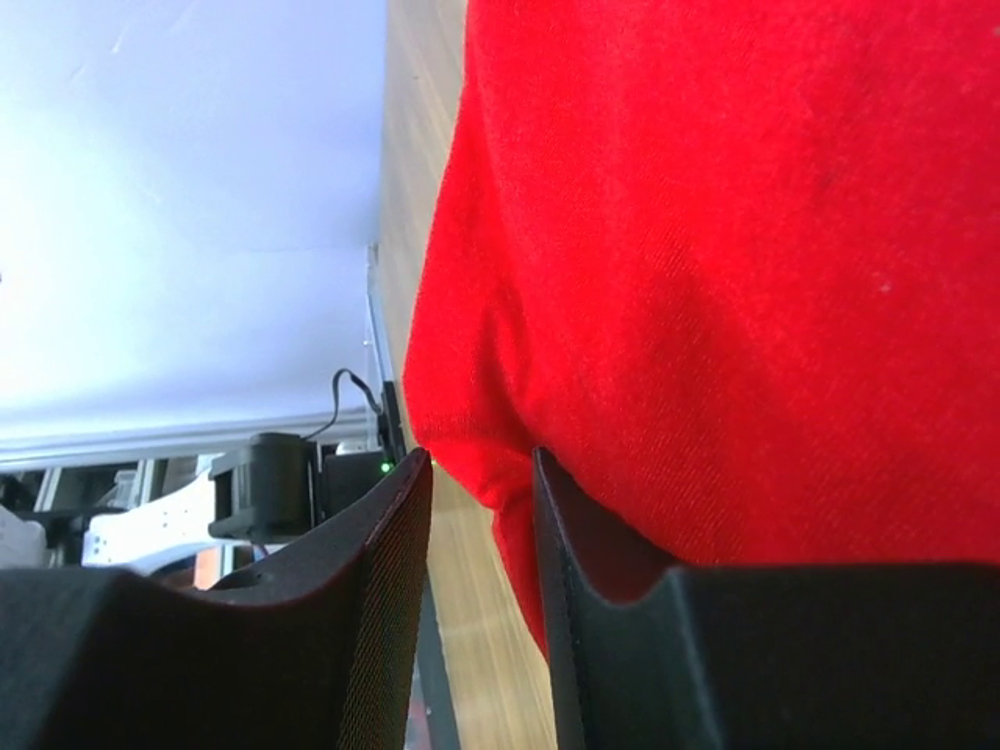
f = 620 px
> I need to know whether the red cloth at (735, 235) is less than 6 cm from the hand's fingertips.
no
